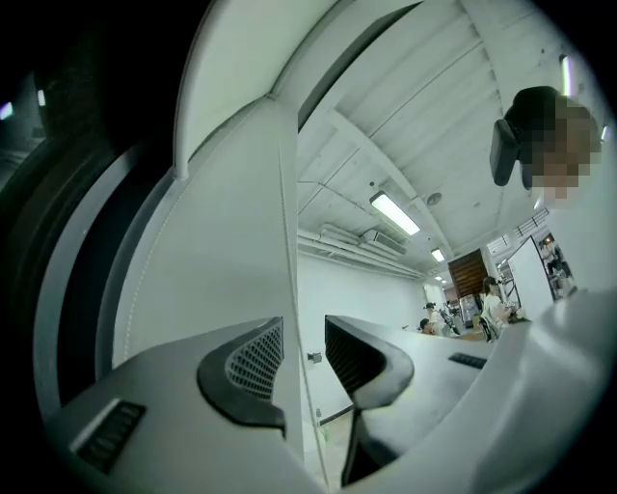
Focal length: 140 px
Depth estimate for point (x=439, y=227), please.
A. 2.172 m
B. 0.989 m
A
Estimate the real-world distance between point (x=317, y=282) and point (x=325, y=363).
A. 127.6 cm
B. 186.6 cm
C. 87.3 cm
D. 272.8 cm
A
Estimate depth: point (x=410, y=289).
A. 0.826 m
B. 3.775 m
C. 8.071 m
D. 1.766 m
B
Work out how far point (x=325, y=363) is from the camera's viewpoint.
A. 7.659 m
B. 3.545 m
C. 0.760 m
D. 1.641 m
D
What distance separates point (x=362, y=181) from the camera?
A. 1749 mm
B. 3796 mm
A
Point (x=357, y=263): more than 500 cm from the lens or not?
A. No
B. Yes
A
